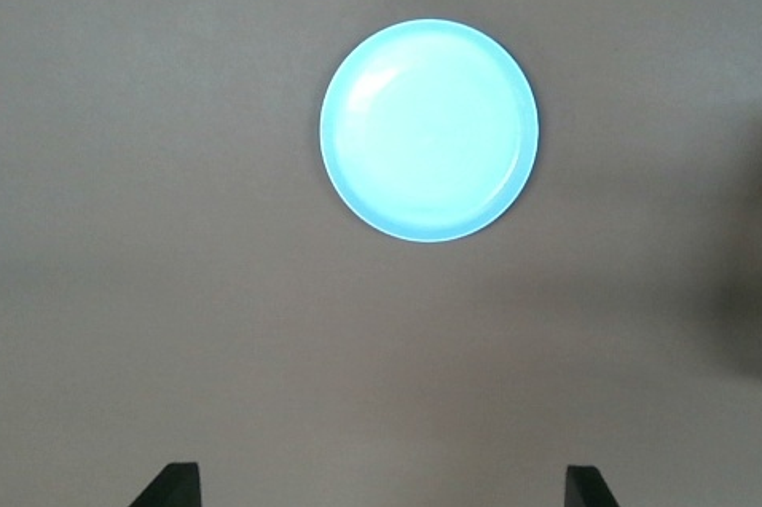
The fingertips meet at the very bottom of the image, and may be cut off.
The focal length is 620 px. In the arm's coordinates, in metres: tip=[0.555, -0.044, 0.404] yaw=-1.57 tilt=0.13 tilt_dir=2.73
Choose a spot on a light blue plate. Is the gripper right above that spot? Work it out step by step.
Light blue plate: at (428, 115)
Spot straight below the gripper: (432, 243)
Gap right in the picture ≈ -0.002 m
Gap up in the picture ≈ 0.113 m
Picture right, in the arm's axes = (cos(yaw), sin(yaw)) = (cos(-1.57), sin(-1.57)) = (0.001, -1.000)
Picture up, in the arm's axes = (-sin(yaw), cos(yaw)) = (1.000, 0.001)
Move = gap right × picture right + gap up × picture up = -0.002 × (0.001, -1.000) + 0.113 × (1.000, 0.001) = (0.113, 0.002) m
New position = tip + move = (0.555, -0.044) + (0.113, 0.002) = (0.668, -0.042) m
Length of the move = √(0.113² + 0.002²) = 0.113 m
Lined up (within 0.02 m)? 0.113 ≥ 0.02, so no
